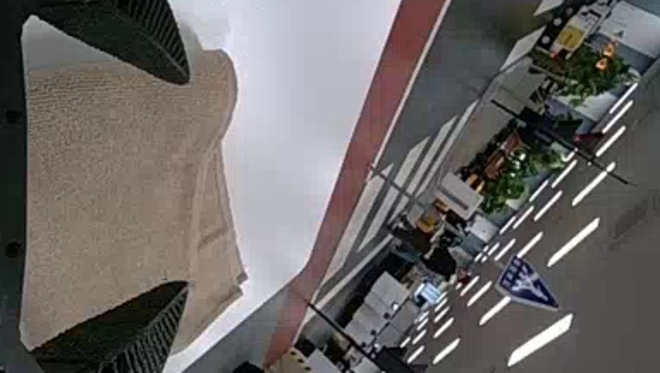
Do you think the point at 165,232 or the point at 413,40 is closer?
the point at 165,232

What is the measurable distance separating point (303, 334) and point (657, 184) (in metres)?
6.166

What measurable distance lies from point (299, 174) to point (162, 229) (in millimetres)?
236

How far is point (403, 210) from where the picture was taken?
23.288ft

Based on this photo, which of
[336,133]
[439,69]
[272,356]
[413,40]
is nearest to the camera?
[336,133]

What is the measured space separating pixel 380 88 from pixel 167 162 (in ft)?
8.634

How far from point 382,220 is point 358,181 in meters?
2.510

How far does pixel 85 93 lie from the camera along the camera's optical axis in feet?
0.825

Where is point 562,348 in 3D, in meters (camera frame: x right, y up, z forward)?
(2.694, -1.871, 4.222)

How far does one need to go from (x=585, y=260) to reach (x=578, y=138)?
1918 millimetres

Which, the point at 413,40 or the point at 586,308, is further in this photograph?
the point at 586,308

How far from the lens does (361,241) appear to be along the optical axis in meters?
5.957

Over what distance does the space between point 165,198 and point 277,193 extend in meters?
0.211

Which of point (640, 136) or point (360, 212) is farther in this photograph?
point (640, 136)

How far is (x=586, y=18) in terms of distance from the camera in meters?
7.201

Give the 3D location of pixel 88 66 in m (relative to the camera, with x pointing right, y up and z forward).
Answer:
(-0.161, 0.080, 0.249)

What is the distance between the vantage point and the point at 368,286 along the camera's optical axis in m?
9.328

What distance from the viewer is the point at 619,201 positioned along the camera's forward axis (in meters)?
5.811

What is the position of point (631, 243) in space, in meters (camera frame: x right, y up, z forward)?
(3.731, -0.703, 4.478)

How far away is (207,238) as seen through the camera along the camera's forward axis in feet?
1.544

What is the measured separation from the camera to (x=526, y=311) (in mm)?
6034

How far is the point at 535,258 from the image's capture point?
26.045 feet

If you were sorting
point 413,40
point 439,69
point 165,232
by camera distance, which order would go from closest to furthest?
1. point 165,232
2. point 413,40
3. point 439,69
